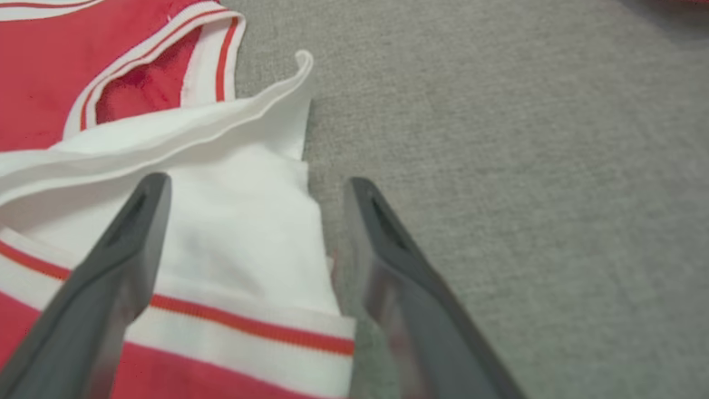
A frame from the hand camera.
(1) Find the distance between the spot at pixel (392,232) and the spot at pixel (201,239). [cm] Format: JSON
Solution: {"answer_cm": 5.9}
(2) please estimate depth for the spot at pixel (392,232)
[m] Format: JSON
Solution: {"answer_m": 0.091}
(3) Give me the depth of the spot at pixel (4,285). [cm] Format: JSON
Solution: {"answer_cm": 11.7}
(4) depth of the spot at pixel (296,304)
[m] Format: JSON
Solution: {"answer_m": 0.110}
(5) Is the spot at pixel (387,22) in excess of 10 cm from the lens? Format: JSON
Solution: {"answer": true}
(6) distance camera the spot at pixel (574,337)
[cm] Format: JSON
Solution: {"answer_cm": 11.9}
